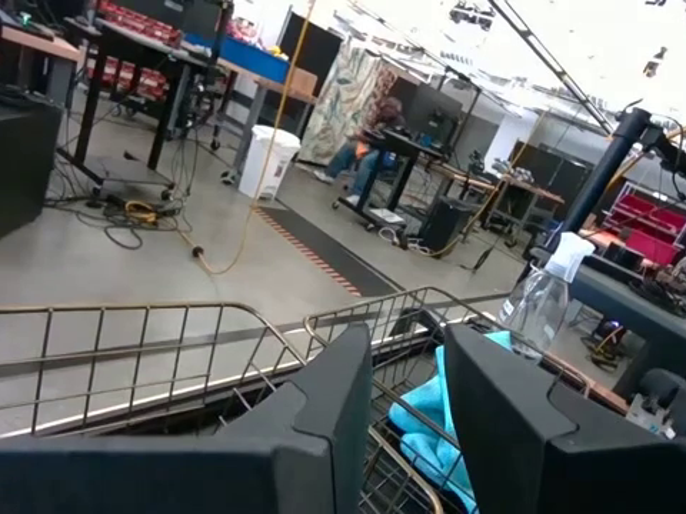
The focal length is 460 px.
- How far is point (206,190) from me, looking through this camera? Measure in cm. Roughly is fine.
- It's roughly 385 centimetres from the lens.
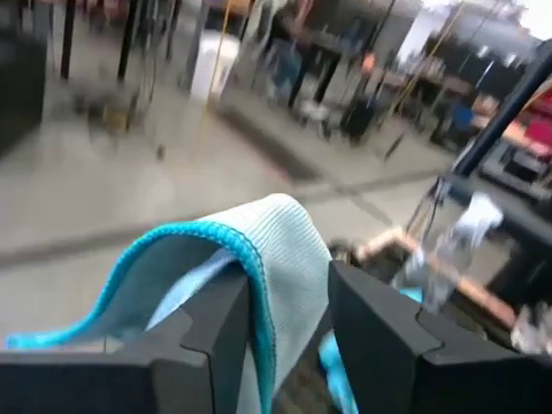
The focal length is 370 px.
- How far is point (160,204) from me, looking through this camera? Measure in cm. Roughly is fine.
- It's roughly 221 centimetres from the lens.
